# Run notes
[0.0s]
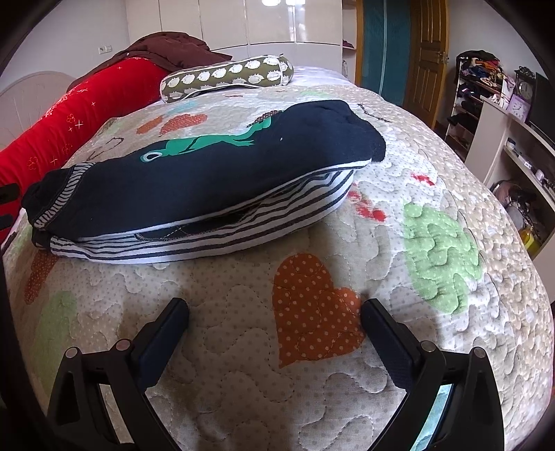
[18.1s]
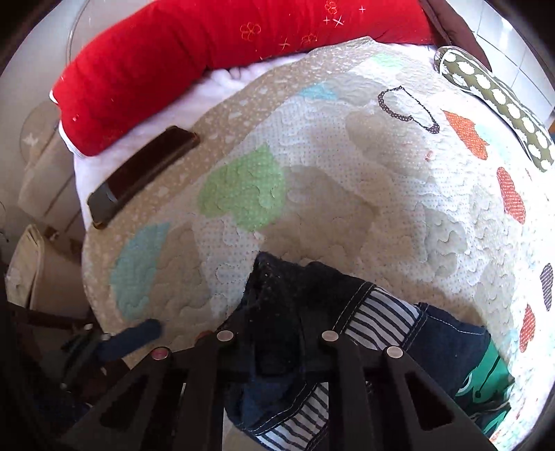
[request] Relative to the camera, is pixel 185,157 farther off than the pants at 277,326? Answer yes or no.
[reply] yes
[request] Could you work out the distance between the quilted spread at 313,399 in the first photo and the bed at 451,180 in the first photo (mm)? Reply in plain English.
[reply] 222 millimeters or so.
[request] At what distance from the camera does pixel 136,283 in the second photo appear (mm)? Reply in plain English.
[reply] Looks like 154 millimeters.
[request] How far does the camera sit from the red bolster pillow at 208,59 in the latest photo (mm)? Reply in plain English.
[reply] Somewhere near 221 millimeters.
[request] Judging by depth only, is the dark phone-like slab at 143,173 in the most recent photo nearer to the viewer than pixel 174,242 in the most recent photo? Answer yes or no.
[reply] no
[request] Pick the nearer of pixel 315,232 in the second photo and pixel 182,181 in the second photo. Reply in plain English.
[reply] Pixel 315,232 in the second photo is nearer the lens.
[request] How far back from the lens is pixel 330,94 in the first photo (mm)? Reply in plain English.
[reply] 312 millimeters or so.
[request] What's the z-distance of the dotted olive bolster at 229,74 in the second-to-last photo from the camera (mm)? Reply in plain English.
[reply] The depth is 401 millimeters.
